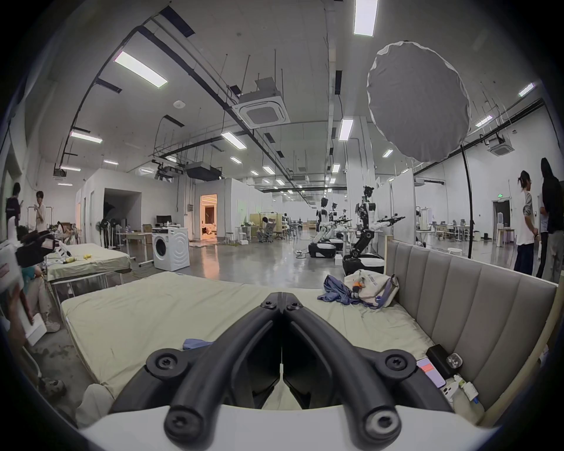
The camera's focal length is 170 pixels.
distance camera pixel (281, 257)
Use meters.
The camera is 4.416 m from pixel (281, 257).

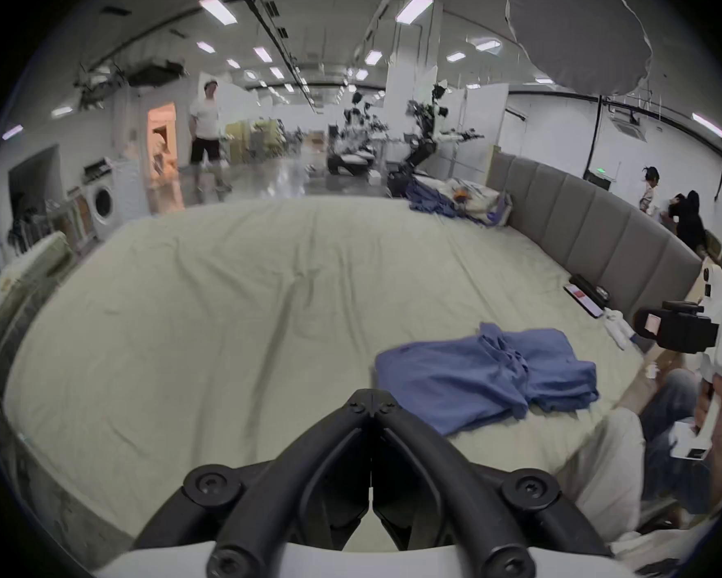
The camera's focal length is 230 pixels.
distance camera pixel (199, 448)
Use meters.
The camera is 0.189 m from pixel (199, 448).

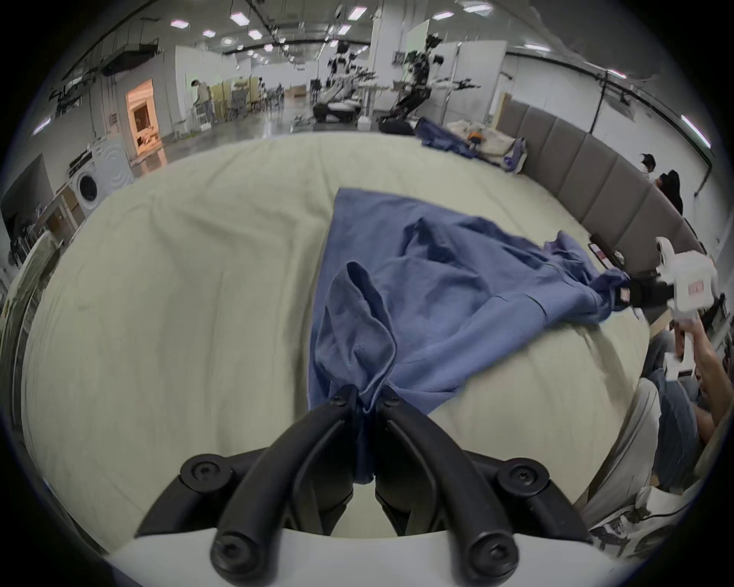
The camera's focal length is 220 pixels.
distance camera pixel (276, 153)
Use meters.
The camera is 0.494 m from pixel (276, 153).

